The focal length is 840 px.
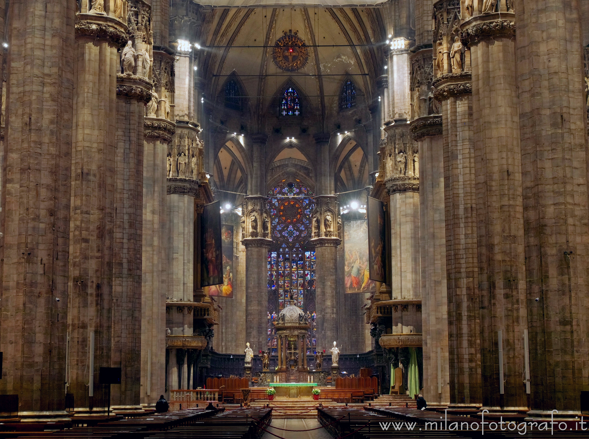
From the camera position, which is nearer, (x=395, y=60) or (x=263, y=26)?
(x=395, y=60)

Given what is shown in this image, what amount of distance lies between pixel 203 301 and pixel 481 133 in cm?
2943

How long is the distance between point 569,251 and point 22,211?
1197 centimetres

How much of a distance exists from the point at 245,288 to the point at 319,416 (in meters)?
33.3

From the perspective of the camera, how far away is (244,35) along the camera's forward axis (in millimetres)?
64500

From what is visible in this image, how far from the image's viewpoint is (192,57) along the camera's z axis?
47250mm

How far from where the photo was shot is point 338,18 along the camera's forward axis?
6197 cm

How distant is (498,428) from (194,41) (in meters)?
38.2

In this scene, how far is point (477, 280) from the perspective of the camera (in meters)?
27.8

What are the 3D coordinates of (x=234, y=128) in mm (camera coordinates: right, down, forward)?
(-4787, -7219, 66375)

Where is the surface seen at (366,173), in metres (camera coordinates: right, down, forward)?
(6.04, -3.88, 70.19)

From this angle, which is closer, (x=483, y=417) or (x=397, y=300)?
(x=483, y=417)

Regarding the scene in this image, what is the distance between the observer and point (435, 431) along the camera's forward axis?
15.2m

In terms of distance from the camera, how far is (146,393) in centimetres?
3325

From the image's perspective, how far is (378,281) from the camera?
47250 mm

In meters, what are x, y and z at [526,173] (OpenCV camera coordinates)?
(5.20, -1.04, 18.73)

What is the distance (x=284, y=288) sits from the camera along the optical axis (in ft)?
232

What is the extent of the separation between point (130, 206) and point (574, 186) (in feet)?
50.2

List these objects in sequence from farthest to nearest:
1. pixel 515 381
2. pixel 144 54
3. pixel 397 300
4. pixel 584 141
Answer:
pixel 397 300
pixel 144 54
pixel 515 381
pixel 584 141

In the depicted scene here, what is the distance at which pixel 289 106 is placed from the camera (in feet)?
230

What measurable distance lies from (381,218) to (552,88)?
29268 mm

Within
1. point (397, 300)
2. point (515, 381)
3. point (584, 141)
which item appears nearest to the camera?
point (584, 141)

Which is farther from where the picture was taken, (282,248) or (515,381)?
(282,248)
